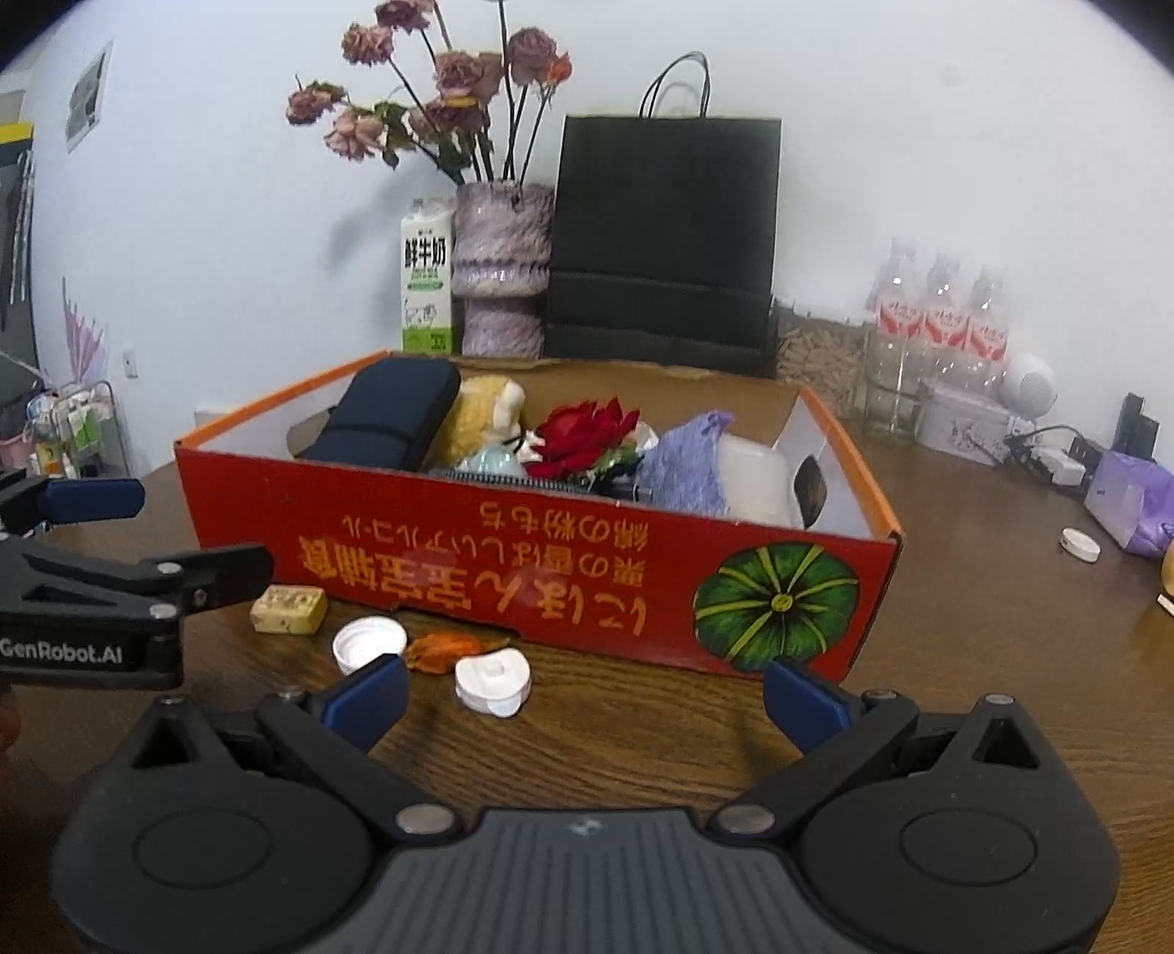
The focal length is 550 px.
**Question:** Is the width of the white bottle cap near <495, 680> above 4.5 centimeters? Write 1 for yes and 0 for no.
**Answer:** 0

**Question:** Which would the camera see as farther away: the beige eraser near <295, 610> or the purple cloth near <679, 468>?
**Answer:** purple cloth

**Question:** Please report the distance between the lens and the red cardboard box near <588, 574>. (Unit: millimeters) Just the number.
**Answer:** 194

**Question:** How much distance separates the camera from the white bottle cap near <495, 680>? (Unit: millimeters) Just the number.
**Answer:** 188

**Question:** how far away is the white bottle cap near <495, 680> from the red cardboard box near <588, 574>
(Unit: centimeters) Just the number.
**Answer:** 5.1

